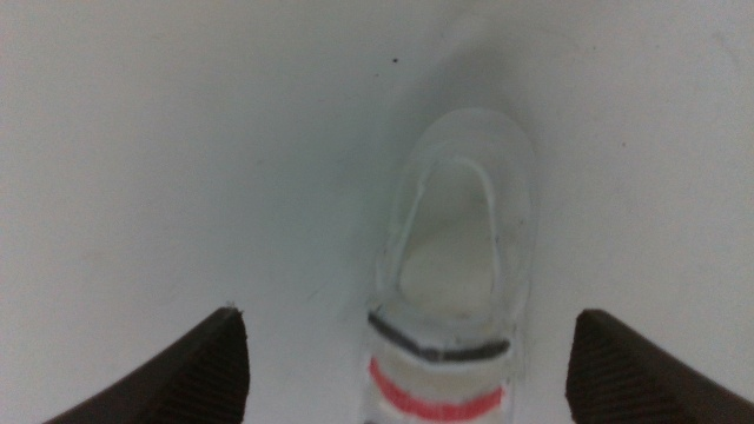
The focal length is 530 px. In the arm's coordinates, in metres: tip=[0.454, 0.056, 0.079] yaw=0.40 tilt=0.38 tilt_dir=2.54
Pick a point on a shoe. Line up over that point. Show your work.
Shoe: pixel (454, 271)
Spot straight below the gripper: (432, 302)
Offset right in the picture ≈ 0.007 m
Offset up in the picture ≈ 0.011 m
Picture right, in the arm's axes = (cos(yaw), sin(yaw)) = (cos(0.40), sin(0.40)) = (0.921, 0.389)
Picture up, in the arm's axes = (-sin(yaw), cos(yaw)) = (-0.389, 0.921)
Move = offset right × picture right + offset up × picture up = 0.007 × (0.921, 0.389) + 0.011 × (-0.389, 0.921) = (0.002, 0.013) m
Goal = tip + move = (0.454, 0.056) + (0.002, 0.013) = (0.456, 0.069) m
Distance to move = √(0.002² + 0.013²) = 0.013 m
Lined up already (within 0.02 m)? 0.013 < 0.02, so yes
